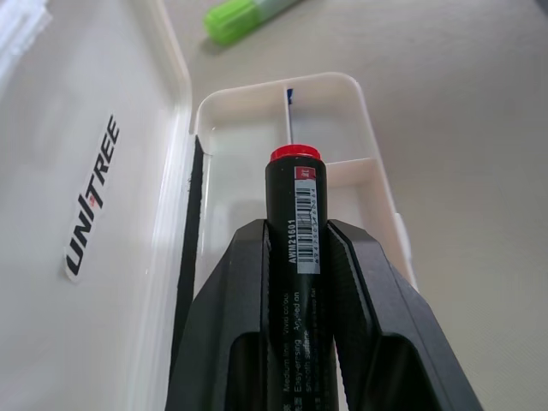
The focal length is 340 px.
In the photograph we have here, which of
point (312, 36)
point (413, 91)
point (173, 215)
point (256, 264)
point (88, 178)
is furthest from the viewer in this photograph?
point (312, 36)

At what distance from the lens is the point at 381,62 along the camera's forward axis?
20.1 centimetres

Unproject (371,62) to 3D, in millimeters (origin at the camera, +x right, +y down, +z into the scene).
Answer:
(59, -88, 203)

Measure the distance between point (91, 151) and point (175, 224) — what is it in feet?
0.171

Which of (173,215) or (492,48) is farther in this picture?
(492,48)

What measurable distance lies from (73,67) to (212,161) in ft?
0.304

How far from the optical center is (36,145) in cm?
7.2

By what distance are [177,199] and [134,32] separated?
67 mm

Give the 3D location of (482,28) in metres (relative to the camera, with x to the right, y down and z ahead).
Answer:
(0.127, -0.109, 0.203)

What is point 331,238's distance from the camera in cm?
8.9

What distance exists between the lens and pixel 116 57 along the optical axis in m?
0.112

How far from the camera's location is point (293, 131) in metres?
0.179

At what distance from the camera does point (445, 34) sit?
20.5 cm

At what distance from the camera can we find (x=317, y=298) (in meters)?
0.081

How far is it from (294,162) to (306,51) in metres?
0.152

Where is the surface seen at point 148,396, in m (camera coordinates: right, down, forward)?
(-0.040, 0.061, 0.108)

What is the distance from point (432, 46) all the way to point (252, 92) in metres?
0.115

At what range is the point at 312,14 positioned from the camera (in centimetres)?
24.3

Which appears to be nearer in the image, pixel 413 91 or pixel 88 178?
pixel 88 178

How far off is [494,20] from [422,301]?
22.0 cm

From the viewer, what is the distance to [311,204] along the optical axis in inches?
3.68

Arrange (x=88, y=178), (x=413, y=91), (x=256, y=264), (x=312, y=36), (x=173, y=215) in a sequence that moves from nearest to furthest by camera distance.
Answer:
(x=256, y=264)
(x=88, y=178)
(x=173, y=215)
(x=413, y=91)
(x=312, y=36)

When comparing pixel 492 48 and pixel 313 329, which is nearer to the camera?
pixel 313 329
